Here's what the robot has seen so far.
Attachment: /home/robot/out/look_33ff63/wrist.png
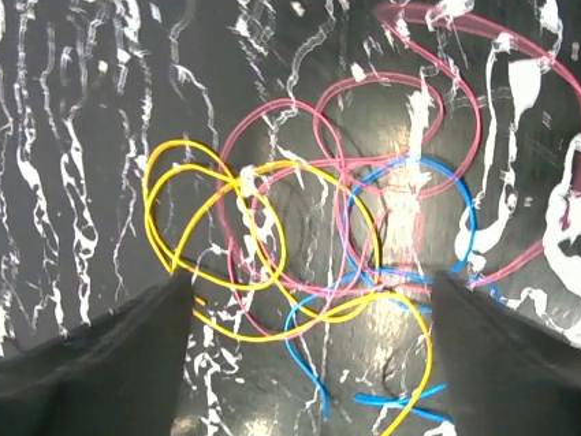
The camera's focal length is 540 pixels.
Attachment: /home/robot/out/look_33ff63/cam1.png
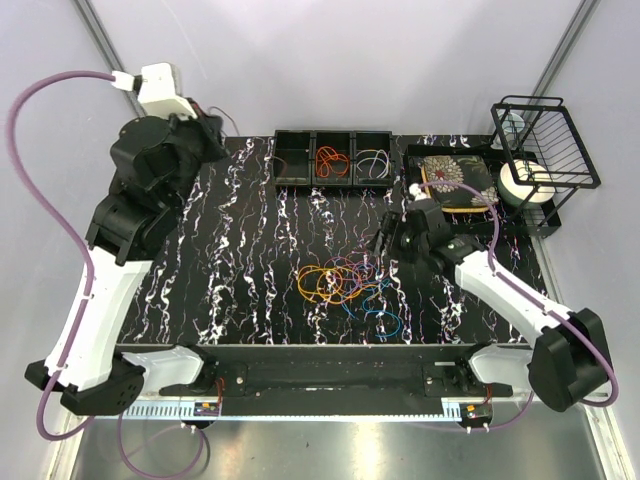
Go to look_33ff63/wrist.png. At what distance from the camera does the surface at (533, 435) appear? 7.4 cm
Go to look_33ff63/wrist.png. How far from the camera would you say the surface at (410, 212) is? 26.4 cm
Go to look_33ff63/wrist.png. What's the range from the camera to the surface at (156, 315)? 11.1 cm
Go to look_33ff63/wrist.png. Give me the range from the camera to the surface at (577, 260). 22.6 cm
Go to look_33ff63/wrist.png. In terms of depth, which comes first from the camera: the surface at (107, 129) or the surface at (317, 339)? the surface at (317, 339)
